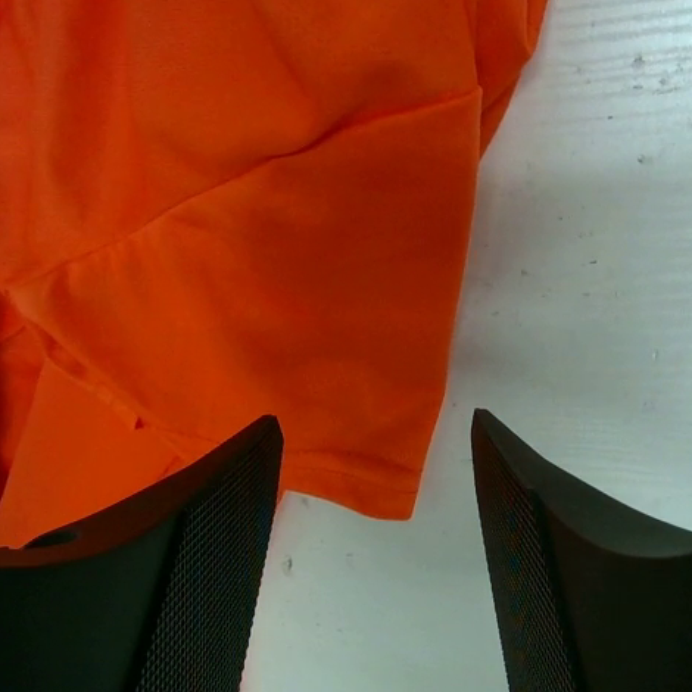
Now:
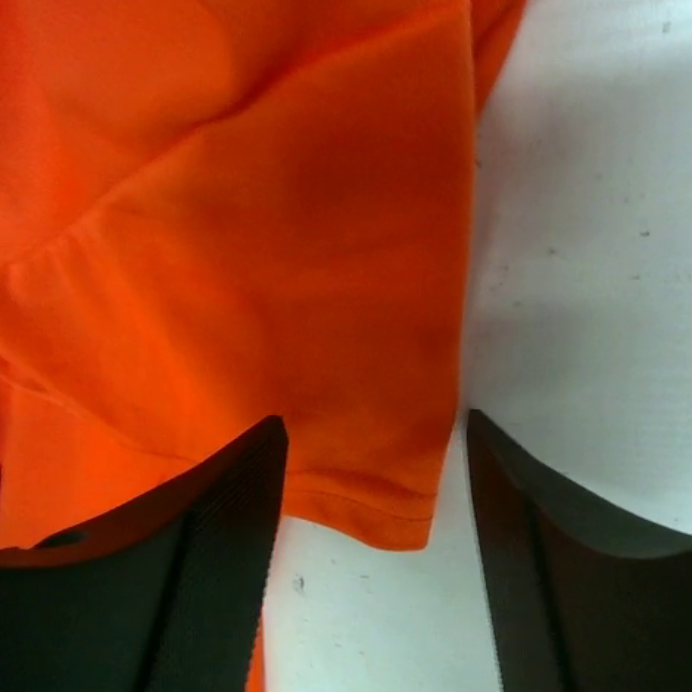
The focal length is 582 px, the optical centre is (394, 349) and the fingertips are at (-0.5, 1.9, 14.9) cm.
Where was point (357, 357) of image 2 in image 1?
[365, 353]
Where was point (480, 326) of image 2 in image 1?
[466, 331]
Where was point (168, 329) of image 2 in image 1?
[204, 325]
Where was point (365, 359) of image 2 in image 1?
[372, 355]
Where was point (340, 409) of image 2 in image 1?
[347, 396]
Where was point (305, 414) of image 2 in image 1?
[315, 400]
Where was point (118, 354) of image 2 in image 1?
[153, 347]
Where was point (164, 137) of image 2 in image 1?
[236, 166]
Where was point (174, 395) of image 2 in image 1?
[200, 384]
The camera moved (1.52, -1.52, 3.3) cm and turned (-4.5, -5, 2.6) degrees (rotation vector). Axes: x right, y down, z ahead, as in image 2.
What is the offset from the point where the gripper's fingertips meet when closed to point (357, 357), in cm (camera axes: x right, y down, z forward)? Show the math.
Match in image 1: (365, 353)
Lens distortion: small
With the camera's turn undone = (365, 353) rotated by (4.5, 5, -2.6) degrees = (415, 307)
Shift in x = 415 − 357 = 58 px
Pixels from centre = 415 − 394 = 21 px
Depth = (focal length × move right − pixels from centre × move ahead) ÷ shift = (582 × 1.52 − 21 × 3.3) ÷ 58 = (884.64 − 69.3) ÷ 58 = 815.34 ÷ 58 = 14.1 cm
Right of the camera = (x − centre x) × depth ÷ focal length = (357 − 394) × 14.1 ÷ 582 = -0.9 cm
Down from the camera = (y − centre y) × depth ÷ focal length = (357 − 349) × 14.1 ÷ 582 = 0.2 cm
Offset = (right, down, depth) − fingertips = (-0.9, 0.2, 14.1) − (-0.5, 1.9, 14.9) = (-0.4, -1.7, -0.8) cm
Is that point where the fingertips would close? maybe
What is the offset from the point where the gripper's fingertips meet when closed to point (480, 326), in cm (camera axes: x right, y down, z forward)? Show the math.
Match in image 1: (466, 331)
Lens distortion: small
With the camera's turn undone = (466, 331) rotated by (4.5, 5, -2.6) degrees = (517, 280)
Shift in y = 280 − 326 = -46 px
Pixels from centre = 280 − 349 = -69 px
Depth = (focal length × move down − pixels from centre × move ahead) ÷ shift = (582 × (-1.52) − (-69) × 3.3) ÷ (-46) = (-884.64 − (-227.7)) ÷ (-46) = -656.94 ÷ (-46) = 14.3 cm
Right of the camera = (x − centre x) × depth ÷ focal length = (480 − 394) × 14.3 ÷ 582 = 2.1 cm
Down from the camera = (y − centre y) × depth ÷ focal length = (326 − 349) × 14.3 ÷ 582 = -0.6 cm
Offset = (right, down, depth) − fingertips = (2.1, -0.6, 14.3) − (-0.5, 1.9, 14.9) = (2.6, -2.5, -0.6) cm
Is that point where the fingertips would close? no
